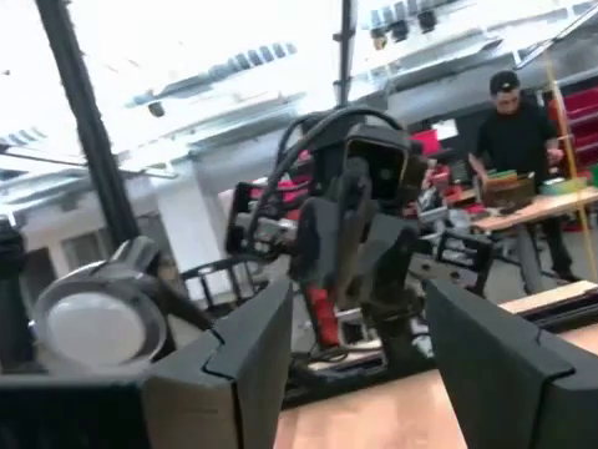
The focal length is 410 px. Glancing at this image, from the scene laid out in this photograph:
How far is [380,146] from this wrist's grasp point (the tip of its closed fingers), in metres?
0.188

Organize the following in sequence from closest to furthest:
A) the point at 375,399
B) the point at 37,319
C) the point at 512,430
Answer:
the point at 512,430 → the point at 37,319 → the point at 375,399

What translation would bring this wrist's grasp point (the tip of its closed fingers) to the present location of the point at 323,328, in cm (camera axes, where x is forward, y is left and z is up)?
(240.1, -13.9, -63.2)

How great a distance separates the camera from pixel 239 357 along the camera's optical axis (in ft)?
0.210

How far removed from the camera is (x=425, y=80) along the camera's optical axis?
185.32 inches

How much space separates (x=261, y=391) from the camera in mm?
71

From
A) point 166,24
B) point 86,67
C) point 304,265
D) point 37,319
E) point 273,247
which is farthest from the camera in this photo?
point 166,24

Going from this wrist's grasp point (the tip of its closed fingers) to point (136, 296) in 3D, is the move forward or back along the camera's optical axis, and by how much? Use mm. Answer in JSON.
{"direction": "forward", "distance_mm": 308}

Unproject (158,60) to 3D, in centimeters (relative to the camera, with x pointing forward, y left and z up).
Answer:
(375.5, 128.3, 150.6)

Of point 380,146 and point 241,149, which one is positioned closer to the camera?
point 380,146

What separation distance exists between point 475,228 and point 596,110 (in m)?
2.670

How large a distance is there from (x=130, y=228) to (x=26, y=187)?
5.096 metres

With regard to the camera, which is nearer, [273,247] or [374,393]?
[273,247]

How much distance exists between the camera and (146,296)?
420 mm

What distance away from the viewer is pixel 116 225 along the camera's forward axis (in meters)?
0.623

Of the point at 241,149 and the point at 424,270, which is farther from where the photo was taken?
the point at 241,149

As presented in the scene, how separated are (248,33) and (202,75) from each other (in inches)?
25.86

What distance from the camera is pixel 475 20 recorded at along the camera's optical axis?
4231 mm

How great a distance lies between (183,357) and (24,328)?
77.2cm

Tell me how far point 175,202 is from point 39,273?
1786mm

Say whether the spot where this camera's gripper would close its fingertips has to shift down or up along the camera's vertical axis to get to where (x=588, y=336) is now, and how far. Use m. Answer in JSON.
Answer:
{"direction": "down", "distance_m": 0.137}

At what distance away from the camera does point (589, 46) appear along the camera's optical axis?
4465 millimetres

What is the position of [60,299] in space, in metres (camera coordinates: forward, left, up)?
(0.406, 0.235, -0.075)

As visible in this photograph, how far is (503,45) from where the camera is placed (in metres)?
4.528

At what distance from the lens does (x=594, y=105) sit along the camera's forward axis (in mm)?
3723

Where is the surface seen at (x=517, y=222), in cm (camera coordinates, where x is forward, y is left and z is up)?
(205.1, -115.3, 1.0)

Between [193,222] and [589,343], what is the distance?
4745 mm
